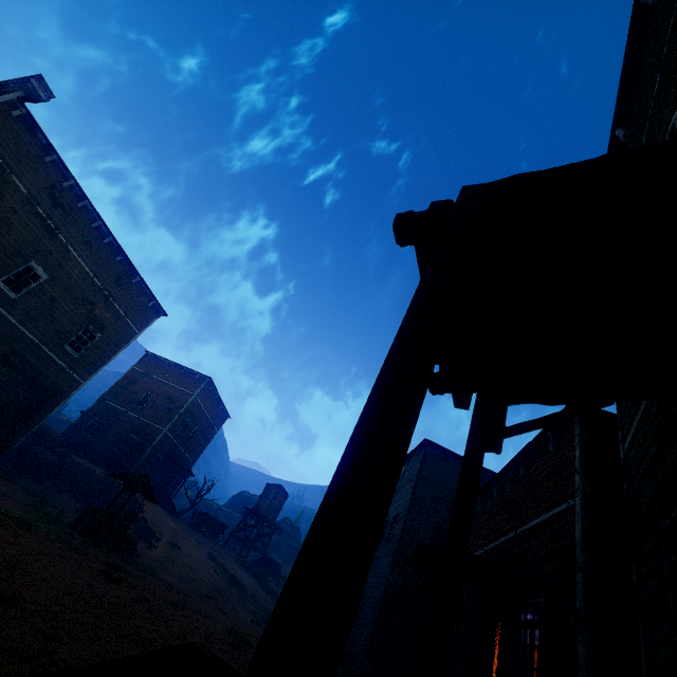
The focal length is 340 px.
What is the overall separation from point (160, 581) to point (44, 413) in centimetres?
1189

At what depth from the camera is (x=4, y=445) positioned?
52.2 feet

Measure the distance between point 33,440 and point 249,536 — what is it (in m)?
19.4

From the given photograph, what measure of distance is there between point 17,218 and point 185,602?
1685 cm

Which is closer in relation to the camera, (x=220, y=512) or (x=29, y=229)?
(x=29, y=229)

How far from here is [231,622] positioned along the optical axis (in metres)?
10.8

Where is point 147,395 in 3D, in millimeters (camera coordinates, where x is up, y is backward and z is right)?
(-5439, -32531, -18350)

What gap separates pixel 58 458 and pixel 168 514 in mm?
8291

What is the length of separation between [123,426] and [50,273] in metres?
18.5

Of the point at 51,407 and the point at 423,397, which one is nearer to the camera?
the point at 423,397

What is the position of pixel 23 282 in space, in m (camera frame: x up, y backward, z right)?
(3.18, -19.39, -18.03)

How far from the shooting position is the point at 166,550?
1755 centimetres

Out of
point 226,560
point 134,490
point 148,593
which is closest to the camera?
point 148,593

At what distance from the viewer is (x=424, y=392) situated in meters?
1.33

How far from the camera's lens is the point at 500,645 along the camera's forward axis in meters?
7.59

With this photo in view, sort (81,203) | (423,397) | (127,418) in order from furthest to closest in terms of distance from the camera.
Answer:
1. (127,418)
2. (81,203)
3. (423,397)

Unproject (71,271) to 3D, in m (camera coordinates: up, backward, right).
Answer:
(3.39, -17.08, -13.48)

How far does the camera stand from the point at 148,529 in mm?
18812

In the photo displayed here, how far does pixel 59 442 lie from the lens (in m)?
25.7

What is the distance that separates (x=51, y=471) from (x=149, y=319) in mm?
10905

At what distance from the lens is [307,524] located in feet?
250

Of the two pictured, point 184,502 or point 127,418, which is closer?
point 127,418

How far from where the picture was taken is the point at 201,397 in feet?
110
